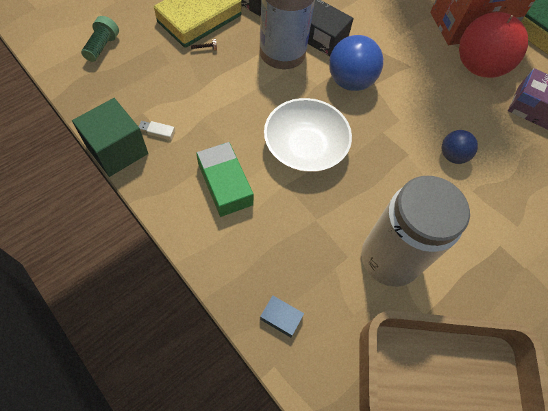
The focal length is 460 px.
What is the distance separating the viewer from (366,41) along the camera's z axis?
0.543 m

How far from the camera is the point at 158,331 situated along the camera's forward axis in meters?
1.271

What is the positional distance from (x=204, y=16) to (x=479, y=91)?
376 mm

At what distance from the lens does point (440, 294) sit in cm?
47.9

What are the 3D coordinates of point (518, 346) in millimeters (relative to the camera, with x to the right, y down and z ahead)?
(238, 137, 446)

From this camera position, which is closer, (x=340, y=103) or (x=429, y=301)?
(x=429, y=301)

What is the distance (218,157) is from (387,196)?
0.650ft

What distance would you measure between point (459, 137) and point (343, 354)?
10.89 inches

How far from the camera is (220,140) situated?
54.8 cm

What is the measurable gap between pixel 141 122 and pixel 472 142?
0.386 meters

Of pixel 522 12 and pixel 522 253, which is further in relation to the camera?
pixel 522 12

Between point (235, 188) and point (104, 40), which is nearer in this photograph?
point (235, 188)

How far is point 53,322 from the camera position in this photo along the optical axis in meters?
1.209

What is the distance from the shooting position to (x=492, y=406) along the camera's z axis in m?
0.431

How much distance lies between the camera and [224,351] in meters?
1.257

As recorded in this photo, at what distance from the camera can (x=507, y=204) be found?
53.2cm

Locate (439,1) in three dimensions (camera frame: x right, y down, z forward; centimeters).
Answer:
(23.1, -28.5, 63.9)
